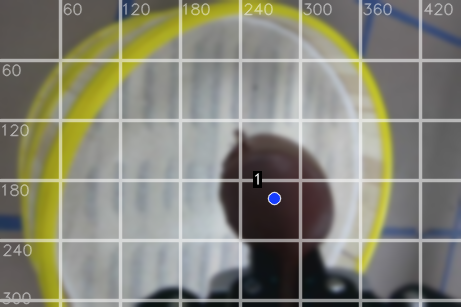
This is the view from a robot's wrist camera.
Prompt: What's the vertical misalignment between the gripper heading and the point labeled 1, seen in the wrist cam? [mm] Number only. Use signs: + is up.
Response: 31

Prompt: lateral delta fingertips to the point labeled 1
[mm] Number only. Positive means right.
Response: -4

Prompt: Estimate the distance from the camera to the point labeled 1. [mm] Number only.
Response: 127

